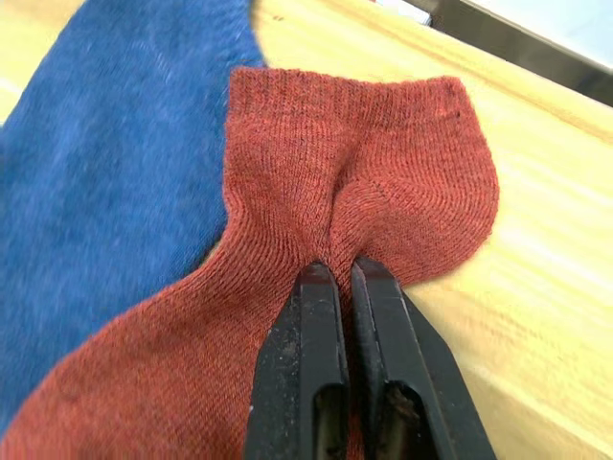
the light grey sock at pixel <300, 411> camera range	Not in the image.
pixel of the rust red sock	<383, 154>
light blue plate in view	No.
